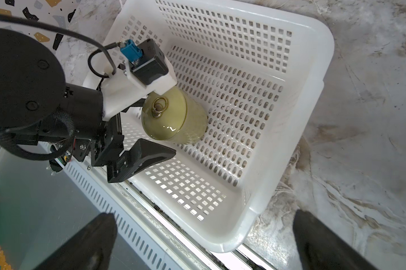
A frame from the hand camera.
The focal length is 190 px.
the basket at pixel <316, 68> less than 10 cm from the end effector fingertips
No
